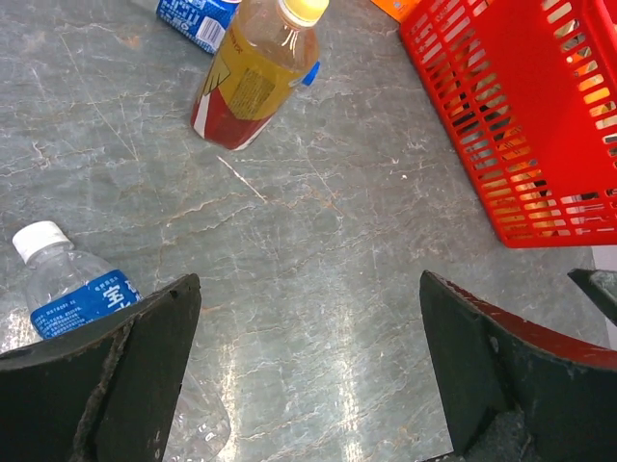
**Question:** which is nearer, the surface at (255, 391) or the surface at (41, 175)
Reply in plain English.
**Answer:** The surface at (41, 175) is in front.

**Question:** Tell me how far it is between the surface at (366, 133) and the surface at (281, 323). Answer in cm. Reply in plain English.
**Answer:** approx 26.8cm

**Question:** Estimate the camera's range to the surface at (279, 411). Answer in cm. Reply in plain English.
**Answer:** The depth is 36.2cm.

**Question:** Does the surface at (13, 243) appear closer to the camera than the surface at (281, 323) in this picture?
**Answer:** yes

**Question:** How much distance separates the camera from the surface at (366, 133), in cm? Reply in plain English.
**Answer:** It's 49.2cm away.

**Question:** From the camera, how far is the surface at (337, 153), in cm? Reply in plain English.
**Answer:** About 46.0cm from the camera.

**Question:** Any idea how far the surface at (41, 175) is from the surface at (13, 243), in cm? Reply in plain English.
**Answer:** ~6.0cm

